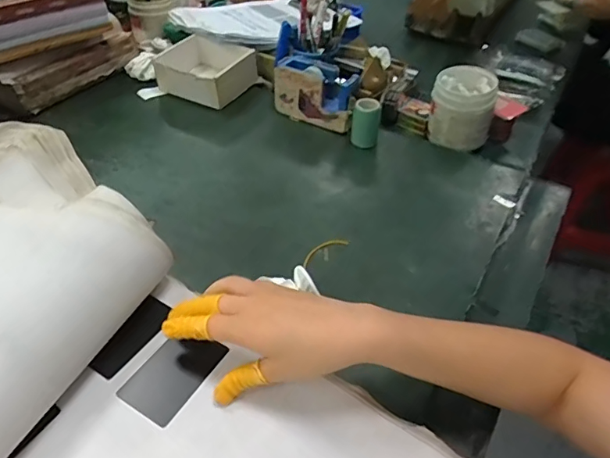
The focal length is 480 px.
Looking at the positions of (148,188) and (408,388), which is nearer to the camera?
(408,388)

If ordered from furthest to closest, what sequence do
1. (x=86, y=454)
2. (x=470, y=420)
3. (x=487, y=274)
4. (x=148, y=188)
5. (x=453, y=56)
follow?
(x=453, y=56) > (x=148, y=188) > (x=487, y=274) > (x=470, y=420) > (x=86, y=454)

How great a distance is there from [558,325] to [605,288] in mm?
205

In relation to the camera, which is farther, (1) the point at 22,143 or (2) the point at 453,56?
(2) the point at 453,56

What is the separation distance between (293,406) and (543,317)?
121.0cm

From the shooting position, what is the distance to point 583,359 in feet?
1.290

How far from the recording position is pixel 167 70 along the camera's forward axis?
78.0 centimetres

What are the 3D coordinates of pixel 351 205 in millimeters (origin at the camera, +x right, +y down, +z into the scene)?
(61, -30, 619)

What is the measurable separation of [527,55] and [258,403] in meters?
0.822

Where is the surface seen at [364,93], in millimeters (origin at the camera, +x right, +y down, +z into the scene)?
(95, -216, 760)

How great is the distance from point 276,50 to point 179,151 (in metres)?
0.274

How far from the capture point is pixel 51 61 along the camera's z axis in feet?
2.504

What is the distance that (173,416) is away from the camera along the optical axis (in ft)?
1.259

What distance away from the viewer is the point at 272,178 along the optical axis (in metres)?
0.663

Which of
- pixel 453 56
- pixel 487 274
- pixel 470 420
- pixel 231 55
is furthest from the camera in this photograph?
pixel 453 56

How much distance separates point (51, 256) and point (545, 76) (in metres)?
0.814

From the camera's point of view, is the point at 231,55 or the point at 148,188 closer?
the point at 148,188

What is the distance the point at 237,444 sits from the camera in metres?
0.366

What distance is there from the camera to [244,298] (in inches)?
15.44

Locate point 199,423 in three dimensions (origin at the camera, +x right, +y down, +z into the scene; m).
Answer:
(-0.084, 0.154, 0.378)

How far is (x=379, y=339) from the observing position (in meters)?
0.348

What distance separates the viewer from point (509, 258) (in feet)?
1.905

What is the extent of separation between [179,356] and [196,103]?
49.3 centimetres
